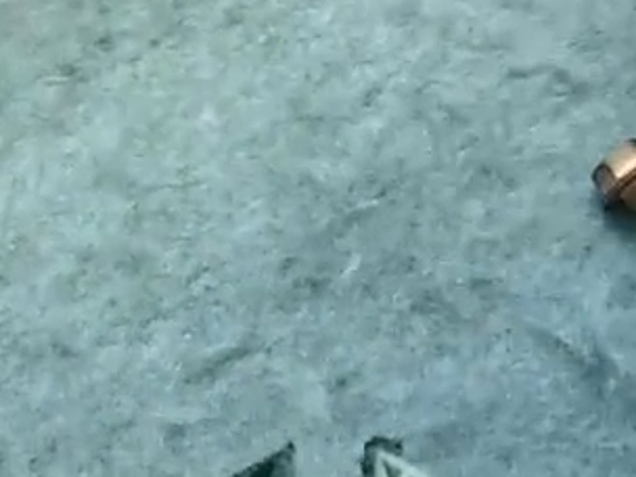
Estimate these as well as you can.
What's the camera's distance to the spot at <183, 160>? roughly 27.7 cm
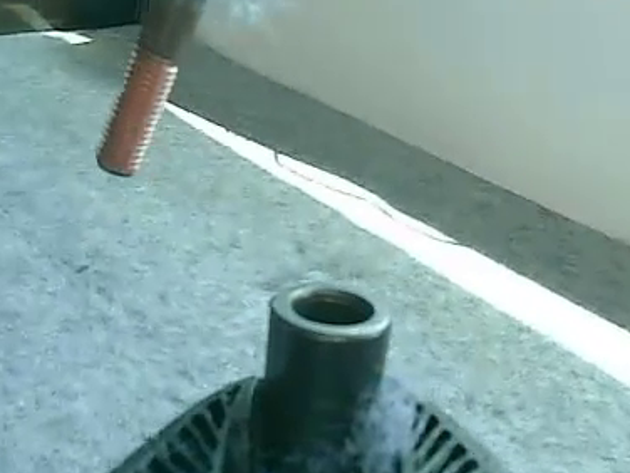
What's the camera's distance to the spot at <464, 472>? roughly 10.1 cm
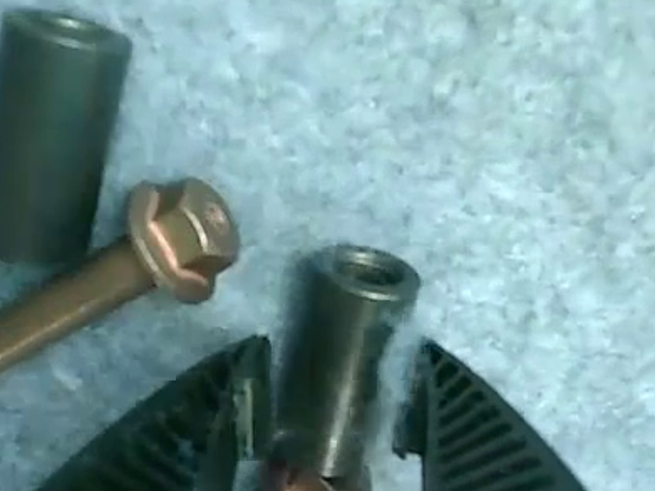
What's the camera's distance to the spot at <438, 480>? roughly 9.7 cm
